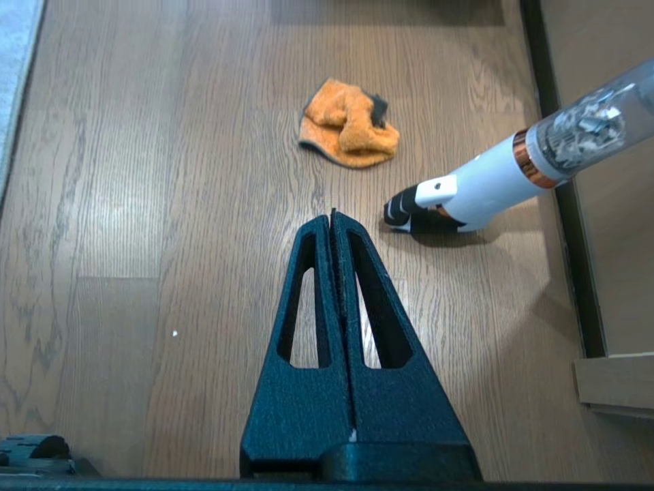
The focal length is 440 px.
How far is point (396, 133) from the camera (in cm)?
73.7
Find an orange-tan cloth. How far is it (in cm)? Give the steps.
Location: (346, 130)
Endpoints: (307, 106), (397, 149)
Apparent size = sqrt((397 - 307)**2 + (149 - 106)**2) = 100 px
True size ~ 17.0 cm
Depth = focal length * true size / apparent size = 440 * 17.0 / 100 = 74.8 cm
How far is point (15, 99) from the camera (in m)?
0.765
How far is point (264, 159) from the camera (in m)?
0.743
